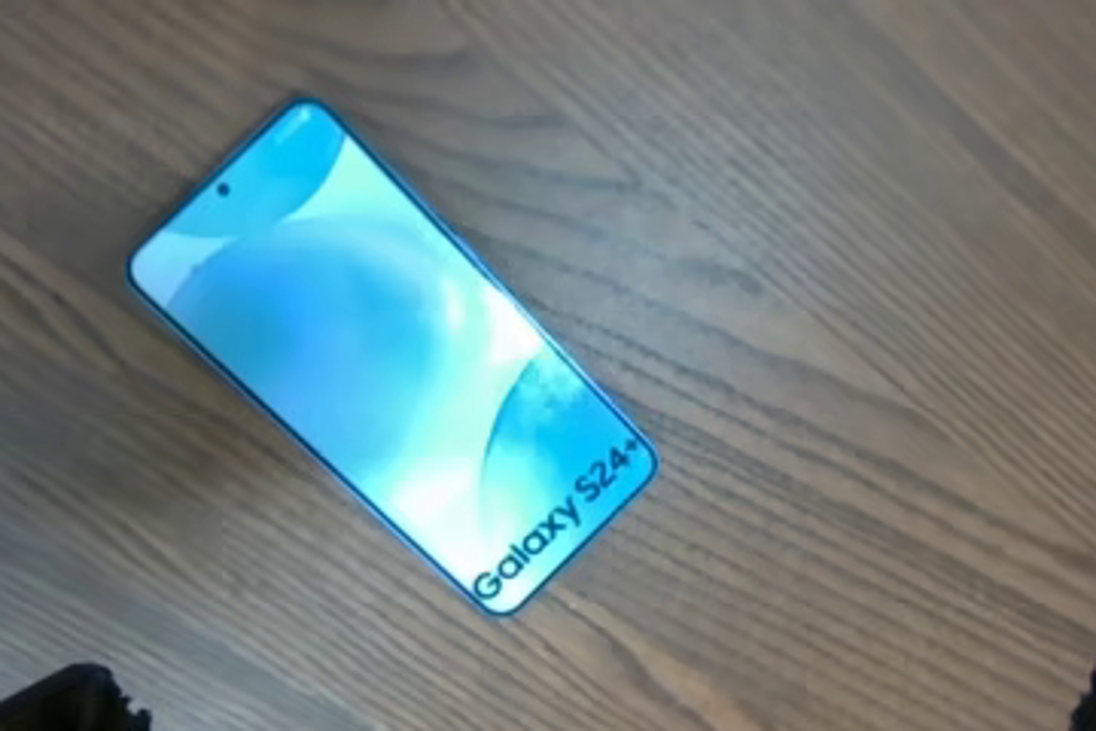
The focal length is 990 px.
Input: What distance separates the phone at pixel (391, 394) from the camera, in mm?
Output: I'd say 296 mm.
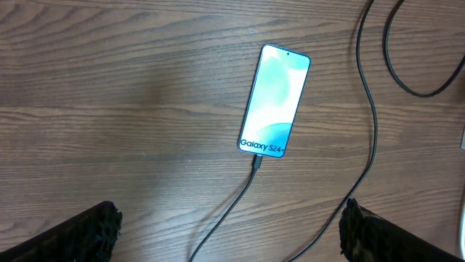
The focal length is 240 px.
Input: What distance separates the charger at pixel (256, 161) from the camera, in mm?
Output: I'd say 367 mm.
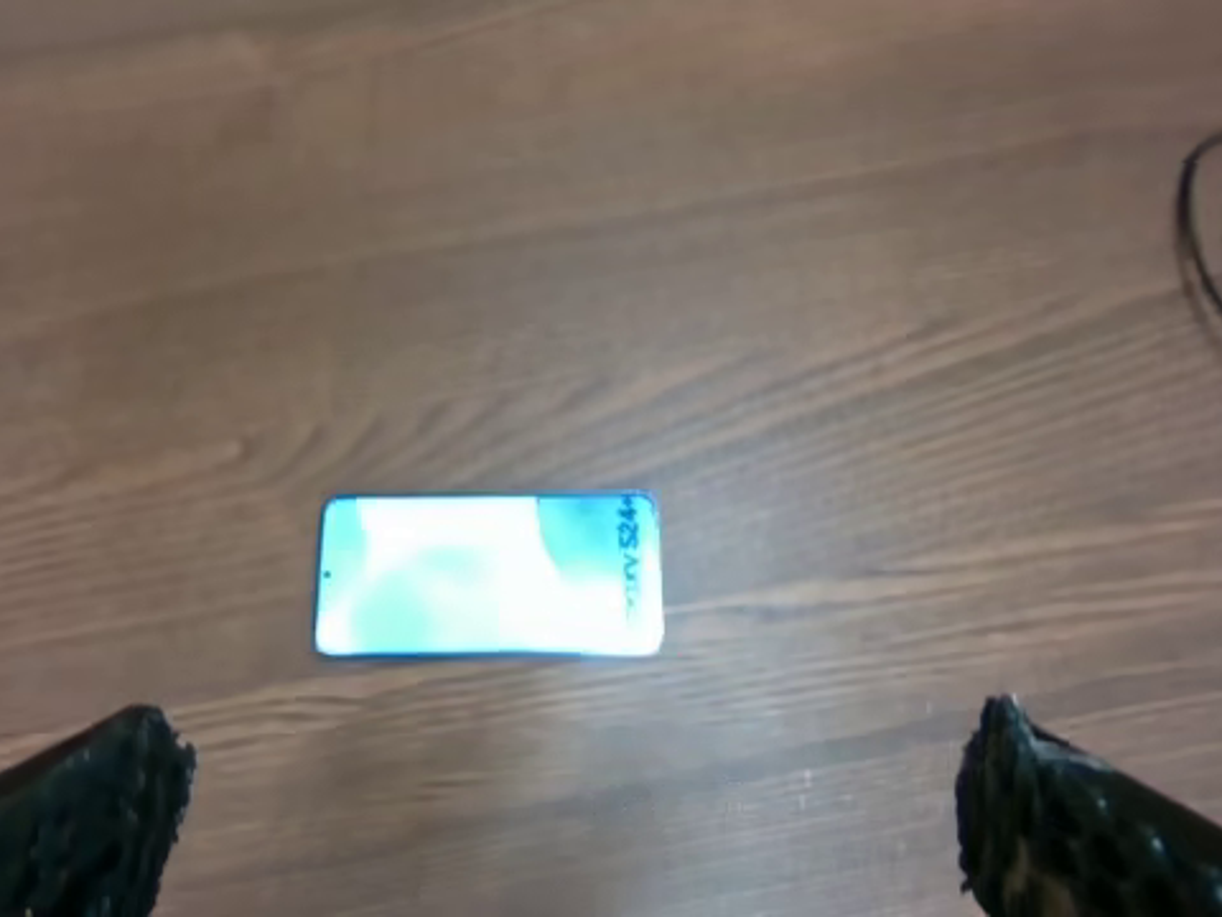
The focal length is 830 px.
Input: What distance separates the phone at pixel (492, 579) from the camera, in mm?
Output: I'd say 383 mm.
